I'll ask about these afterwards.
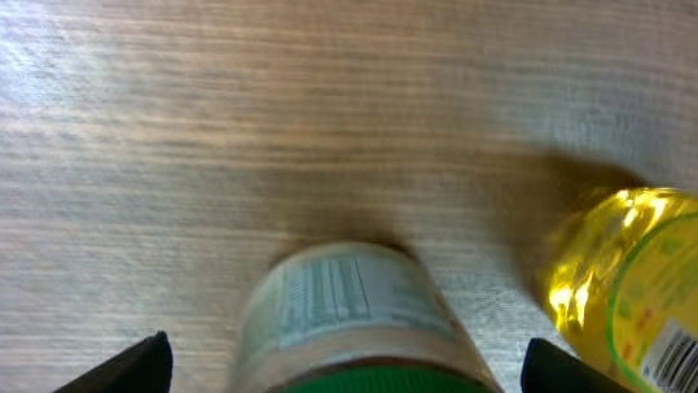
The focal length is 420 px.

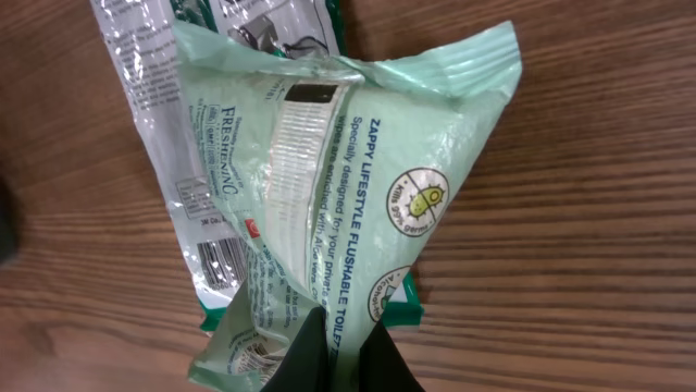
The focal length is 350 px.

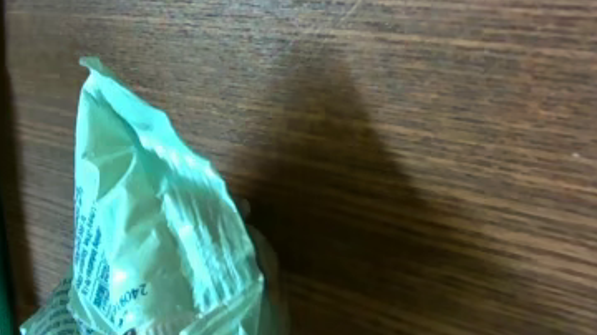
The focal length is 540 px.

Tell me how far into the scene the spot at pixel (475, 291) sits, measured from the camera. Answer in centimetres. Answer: About 9.5 centimeters
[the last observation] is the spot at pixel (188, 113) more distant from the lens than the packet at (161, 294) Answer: Yes
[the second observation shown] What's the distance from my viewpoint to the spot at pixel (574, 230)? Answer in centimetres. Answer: About 14.6 centimeters
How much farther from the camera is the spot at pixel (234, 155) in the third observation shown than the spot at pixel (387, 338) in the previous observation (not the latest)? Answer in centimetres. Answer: 3.5 centimeters
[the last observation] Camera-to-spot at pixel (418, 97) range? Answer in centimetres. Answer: About 9.0 centimeters
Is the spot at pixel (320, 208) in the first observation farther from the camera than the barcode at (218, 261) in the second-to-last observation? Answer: No
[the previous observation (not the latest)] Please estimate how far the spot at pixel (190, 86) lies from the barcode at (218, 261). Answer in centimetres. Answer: About 12.3 centimeters
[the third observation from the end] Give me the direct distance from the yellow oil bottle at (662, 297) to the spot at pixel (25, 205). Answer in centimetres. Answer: About 17.4 centimeters
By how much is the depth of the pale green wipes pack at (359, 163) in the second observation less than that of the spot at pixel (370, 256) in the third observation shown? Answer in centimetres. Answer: 2.4 centimeters
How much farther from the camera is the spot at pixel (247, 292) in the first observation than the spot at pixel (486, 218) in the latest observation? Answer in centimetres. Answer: 4.4 centimeters
